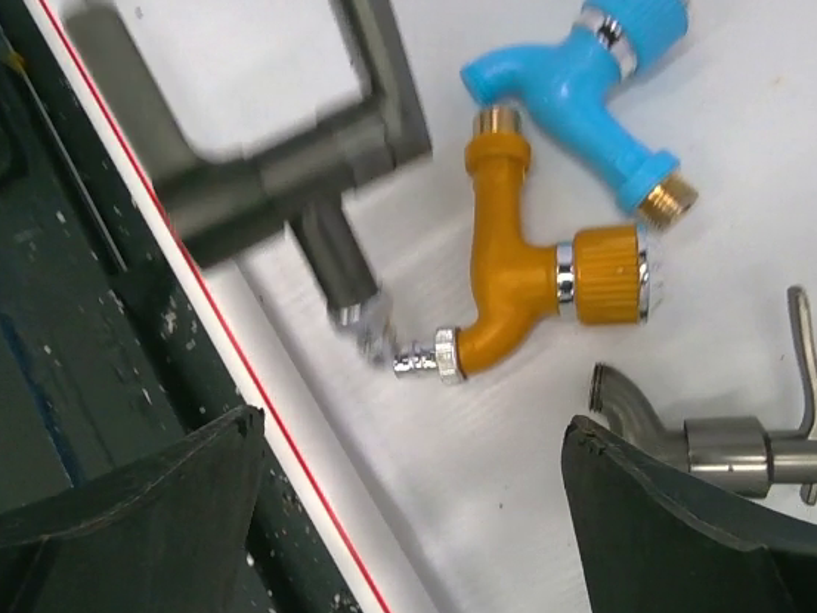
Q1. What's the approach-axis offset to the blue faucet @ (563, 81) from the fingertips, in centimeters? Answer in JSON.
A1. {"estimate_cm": 14.6}

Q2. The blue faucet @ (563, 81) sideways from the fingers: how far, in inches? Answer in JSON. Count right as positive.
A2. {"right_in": 2.3}

